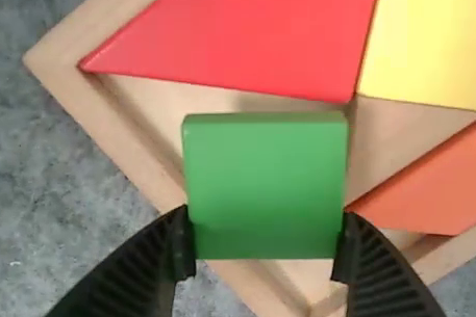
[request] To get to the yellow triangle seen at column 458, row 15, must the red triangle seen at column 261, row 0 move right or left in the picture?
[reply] Right
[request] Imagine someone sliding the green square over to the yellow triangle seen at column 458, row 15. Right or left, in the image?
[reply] Right
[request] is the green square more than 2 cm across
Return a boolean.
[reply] True
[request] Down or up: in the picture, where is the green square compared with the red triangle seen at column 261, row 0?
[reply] Down
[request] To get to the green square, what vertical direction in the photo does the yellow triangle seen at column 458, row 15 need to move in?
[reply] Down
